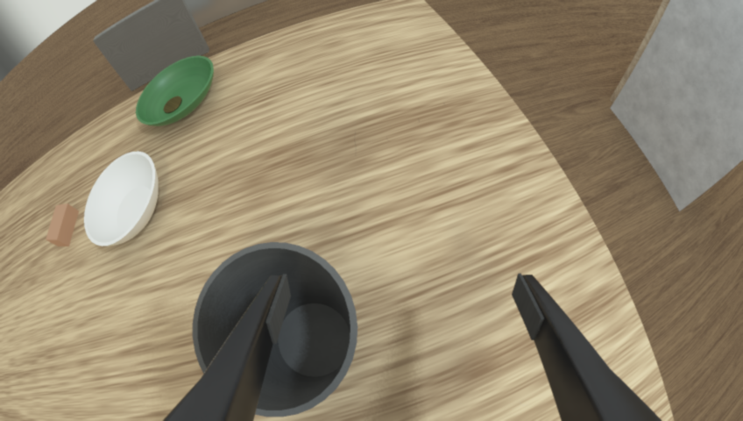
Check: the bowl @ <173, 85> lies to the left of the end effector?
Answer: yes
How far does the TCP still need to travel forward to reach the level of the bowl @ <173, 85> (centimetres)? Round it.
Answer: 27 centimetres
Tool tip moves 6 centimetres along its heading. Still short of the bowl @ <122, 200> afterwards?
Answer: yes
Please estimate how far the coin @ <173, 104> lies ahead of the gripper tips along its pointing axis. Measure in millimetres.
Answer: 245 millimetres
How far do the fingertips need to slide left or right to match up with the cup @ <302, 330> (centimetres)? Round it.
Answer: left: 6 centimetres
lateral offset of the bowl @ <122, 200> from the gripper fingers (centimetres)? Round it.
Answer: left: 27 centimetres
